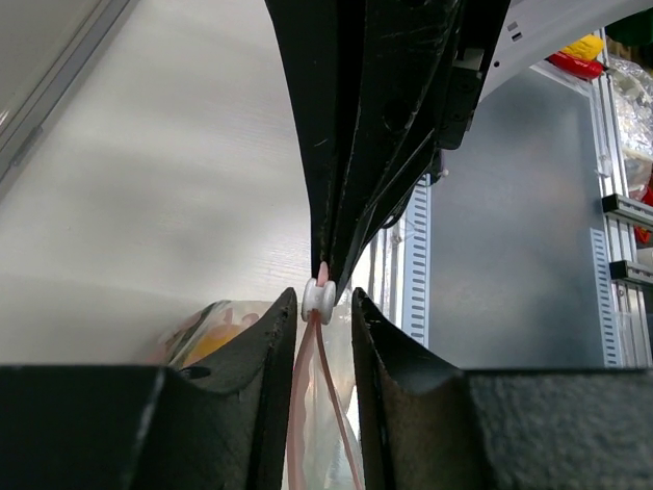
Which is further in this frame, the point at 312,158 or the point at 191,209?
the point at 191,209

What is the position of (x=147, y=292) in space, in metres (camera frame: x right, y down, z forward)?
(-0.171, 0.046, 0.386)

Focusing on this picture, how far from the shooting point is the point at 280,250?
452mm

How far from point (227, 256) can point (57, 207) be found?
16.1cm

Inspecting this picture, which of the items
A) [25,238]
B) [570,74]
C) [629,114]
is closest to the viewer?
[25,238]

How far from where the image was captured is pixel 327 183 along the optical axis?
0.440 feet

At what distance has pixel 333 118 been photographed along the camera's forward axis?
0.121m

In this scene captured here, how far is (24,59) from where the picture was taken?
1.286 feet

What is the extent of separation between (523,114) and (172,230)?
0.607 meters

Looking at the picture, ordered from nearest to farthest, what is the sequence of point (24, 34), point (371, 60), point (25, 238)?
1. point (371, 60)
2. point (25, 238)
3. point (24, 34)

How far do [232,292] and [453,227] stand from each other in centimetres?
31.9

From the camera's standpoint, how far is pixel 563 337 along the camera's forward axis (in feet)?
1.975

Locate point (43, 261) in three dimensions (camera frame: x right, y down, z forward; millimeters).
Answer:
(-251, 15, 358)

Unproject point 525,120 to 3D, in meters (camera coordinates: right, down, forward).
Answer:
(0.342, -0.214, 0.692)

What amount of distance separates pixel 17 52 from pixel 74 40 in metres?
0.052

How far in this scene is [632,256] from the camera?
28.52 inches

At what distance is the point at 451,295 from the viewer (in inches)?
21.02

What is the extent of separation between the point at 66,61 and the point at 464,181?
1.668 ft

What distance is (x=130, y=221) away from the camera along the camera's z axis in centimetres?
39.6

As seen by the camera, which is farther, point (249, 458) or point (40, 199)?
point (40, 199)

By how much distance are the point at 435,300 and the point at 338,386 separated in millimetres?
171

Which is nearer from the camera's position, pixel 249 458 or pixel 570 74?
pixel 249 458

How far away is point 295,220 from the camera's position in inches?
18.46
